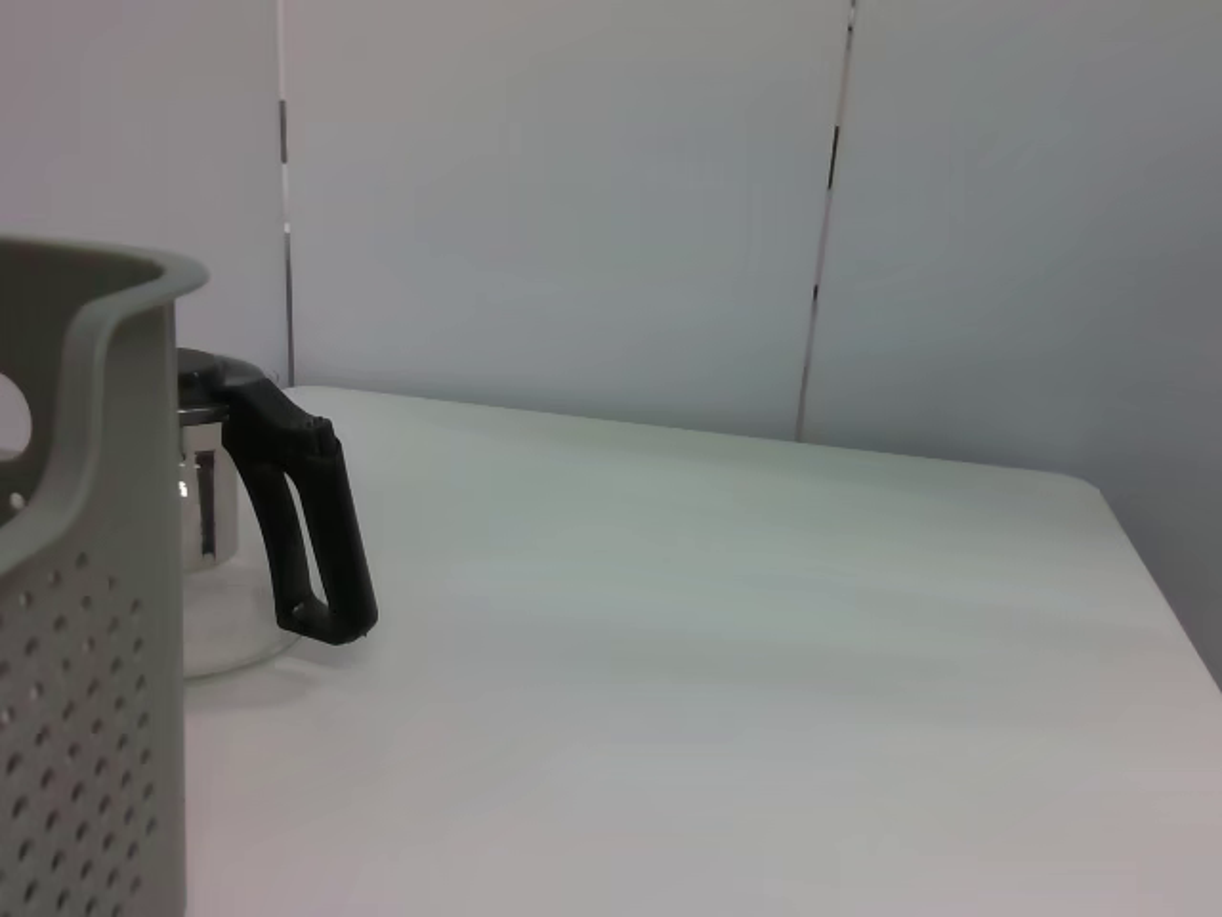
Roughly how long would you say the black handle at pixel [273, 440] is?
~0.110 m
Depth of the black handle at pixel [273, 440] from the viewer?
~0.446 m
